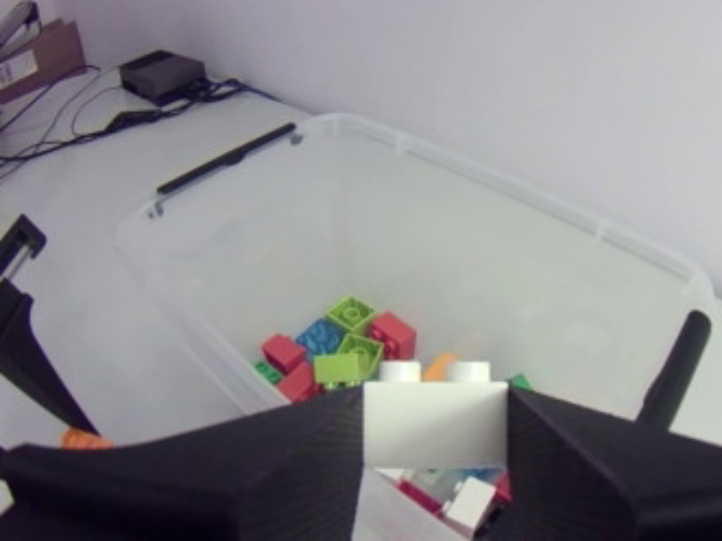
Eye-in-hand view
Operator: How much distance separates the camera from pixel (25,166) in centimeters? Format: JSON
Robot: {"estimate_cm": 75.9}
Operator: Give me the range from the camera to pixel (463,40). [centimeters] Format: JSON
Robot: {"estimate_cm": 52.0}
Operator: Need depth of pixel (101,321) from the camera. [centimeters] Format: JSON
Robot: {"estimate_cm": 45.7}
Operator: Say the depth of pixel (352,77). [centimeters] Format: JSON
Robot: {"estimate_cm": 68.5}
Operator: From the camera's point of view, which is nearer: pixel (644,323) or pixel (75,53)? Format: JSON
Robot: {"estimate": "pixel (644,323)"}
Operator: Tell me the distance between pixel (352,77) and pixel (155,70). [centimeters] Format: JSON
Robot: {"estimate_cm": 46.9}
